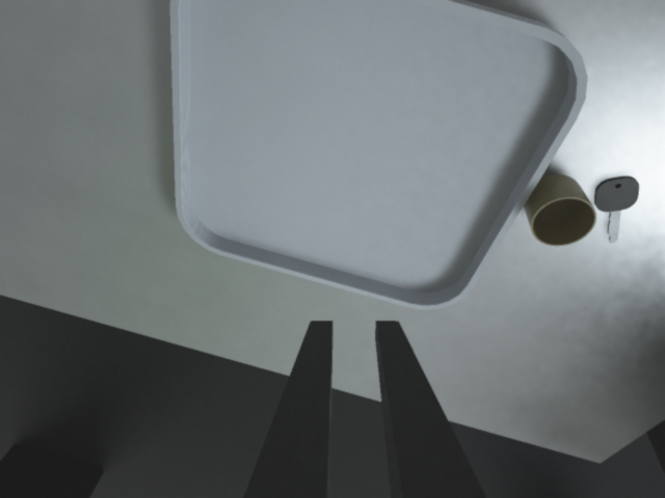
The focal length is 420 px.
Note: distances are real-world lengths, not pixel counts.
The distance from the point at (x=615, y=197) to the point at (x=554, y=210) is 0.04 metres.
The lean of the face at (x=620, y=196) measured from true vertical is 90 deg.
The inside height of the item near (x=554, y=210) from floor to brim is 0.03 metres.
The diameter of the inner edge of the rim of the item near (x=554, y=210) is 0.04 metres.
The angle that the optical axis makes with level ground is 51 deg.
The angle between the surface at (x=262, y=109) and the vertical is 90 deg.
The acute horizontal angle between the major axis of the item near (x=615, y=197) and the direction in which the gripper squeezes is 74 deg.
